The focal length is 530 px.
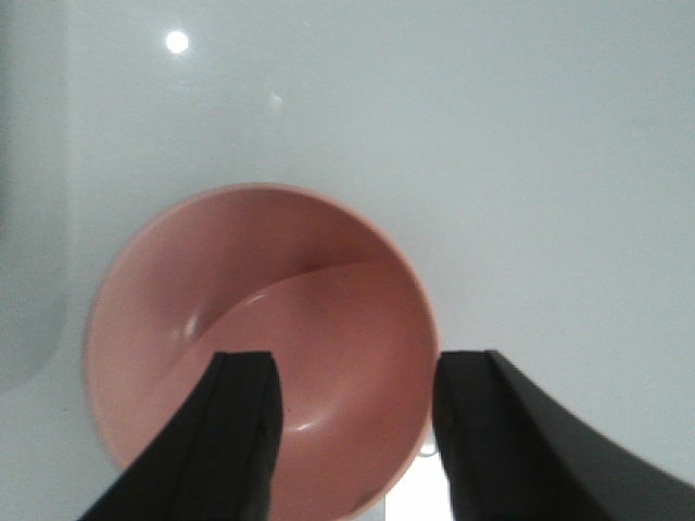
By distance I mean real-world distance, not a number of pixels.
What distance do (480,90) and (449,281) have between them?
0.096 meters

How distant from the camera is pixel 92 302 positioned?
25.9 cm

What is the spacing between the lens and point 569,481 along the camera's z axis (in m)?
0.073

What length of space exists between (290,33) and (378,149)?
2.89 inches

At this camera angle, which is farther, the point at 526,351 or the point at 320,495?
the point at 526,351

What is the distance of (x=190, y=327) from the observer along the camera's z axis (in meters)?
0.248

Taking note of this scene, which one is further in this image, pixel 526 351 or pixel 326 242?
pixel 526 351

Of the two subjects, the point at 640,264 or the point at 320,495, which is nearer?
the point at 320,495

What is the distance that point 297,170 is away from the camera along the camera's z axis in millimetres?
264

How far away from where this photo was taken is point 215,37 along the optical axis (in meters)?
0.269

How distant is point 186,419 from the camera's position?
3.54 inches

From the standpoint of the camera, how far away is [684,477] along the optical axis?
0.818 feet

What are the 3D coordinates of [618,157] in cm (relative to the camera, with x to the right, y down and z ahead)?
(13.4, -4.4, 26.3)

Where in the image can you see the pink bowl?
(264,344)

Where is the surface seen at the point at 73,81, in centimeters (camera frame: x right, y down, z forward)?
(-13.5, -8.2, 26.8)

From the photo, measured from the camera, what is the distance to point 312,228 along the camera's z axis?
223mm

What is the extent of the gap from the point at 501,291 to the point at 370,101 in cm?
11.3

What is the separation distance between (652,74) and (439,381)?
23.4 cm
